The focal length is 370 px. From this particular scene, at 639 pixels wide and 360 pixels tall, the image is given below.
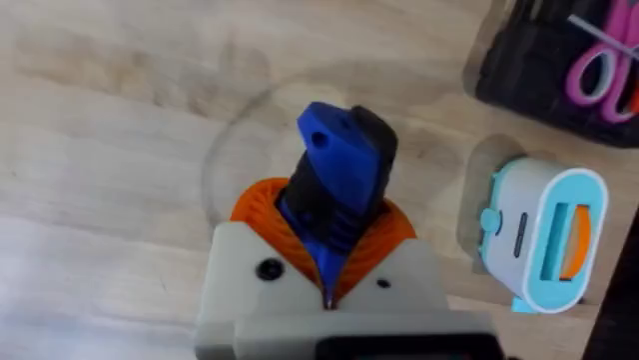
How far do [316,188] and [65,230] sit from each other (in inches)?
12.80

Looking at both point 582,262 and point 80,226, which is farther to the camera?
point 80,226

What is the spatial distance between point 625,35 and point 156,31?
41.6 centimetres

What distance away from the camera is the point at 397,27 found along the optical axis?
0.363 meters

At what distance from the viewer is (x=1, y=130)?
0.341 m

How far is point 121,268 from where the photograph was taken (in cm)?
37.7

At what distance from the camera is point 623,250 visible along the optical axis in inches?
19.04

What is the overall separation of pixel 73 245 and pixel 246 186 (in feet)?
0.599

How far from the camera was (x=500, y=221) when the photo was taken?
37.1 cm

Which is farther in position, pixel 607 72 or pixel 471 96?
pixel 471 96

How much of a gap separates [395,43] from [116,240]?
346 millimetres

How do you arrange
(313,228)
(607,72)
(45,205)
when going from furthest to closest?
(45,205) > (607,72) > (313,228)

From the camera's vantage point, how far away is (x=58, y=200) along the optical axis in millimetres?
359

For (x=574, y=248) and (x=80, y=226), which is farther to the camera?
(x=80, y=226)

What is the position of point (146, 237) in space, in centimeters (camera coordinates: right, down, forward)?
(-18.2, 6.5, 37.5)

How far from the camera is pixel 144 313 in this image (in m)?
0.388

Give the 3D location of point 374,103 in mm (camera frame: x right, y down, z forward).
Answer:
(52, -73, 375)

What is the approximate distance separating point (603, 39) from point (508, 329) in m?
0.331

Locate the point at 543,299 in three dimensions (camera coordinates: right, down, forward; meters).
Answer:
(0.203, 0.116, 0.338)

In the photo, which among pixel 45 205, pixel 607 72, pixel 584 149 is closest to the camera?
pixel 607 72

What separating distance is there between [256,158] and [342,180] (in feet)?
0.727

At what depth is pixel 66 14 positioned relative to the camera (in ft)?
1.080

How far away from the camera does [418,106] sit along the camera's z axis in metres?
0.380
